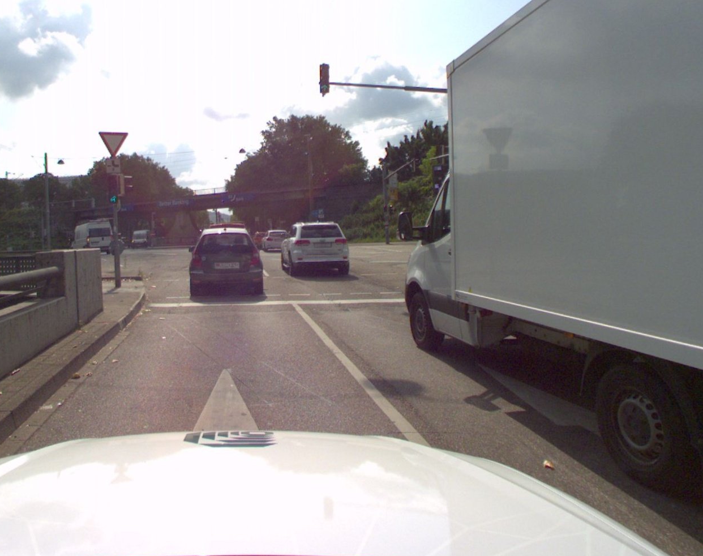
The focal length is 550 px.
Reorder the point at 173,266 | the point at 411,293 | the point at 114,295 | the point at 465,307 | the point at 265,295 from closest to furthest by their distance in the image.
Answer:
the point at 465,307, the point at 411,293, the point at 114,295, the point at 265,295, the point at 173,266

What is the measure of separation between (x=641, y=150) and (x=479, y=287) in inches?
83.6

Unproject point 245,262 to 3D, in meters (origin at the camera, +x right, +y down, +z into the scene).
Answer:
(-2.64, -0.34, 12.99)

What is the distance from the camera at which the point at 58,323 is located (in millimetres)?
6366

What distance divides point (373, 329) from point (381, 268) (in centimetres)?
1114

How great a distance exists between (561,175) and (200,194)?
7198 centimetres

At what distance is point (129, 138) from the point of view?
1510 centimetres

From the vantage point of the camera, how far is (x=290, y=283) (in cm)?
1438

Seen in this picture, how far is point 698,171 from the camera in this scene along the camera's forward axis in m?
2.98

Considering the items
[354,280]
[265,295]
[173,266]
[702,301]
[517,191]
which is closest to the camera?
[702,301]

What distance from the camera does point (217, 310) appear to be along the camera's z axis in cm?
966

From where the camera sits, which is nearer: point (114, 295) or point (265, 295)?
point (114, 295)

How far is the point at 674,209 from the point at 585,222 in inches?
26.7

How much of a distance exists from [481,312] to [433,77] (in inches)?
102

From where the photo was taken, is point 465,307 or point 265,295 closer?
point 465,307

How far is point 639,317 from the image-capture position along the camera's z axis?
3409mm

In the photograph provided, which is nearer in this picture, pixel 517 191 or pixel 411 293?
pixel 517 191

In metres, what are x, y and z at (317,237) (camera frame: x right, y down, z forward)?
(-1.28, -1.30, 18.03)

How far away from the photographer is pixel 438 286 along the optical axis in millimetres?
6156

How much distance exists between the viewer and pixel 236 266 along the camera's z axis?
1292 cm

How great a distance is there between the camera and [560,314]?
162 inches

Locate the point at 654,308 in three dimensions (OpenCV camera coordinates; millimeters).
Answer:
(1479, 135, 3307)

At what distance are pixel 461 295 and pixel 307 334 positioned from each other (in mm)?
2763
